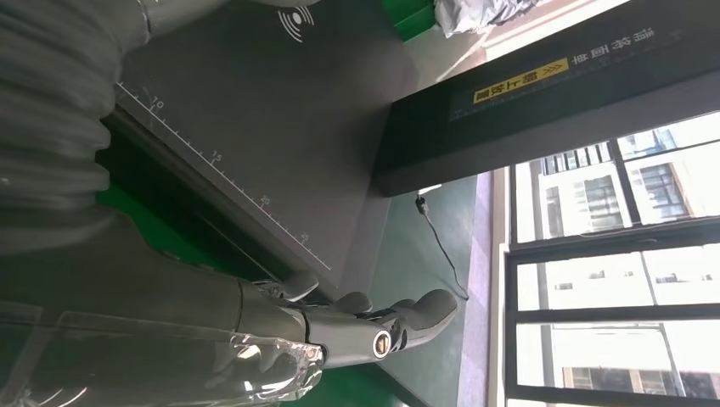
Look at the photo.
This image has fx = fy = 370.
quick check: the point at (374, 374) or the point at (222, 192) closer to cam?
Looks like the point at (222, 192).
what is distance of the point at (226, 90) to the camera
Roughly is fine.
Around 0.24 m.
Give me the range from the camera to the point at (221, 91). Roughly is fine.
Approximately 0.24 m.
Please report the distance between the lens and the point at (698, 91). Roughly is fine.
Estimated at 0.24 m.
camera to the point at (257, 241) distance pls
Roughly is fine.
Close to 0.25 m.
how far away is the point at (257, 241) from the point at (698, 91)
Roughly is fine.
They're about 0.31 m apart.
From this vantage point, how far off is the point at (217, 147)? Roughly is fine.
Roughly 0.23 m from the viewpoint.
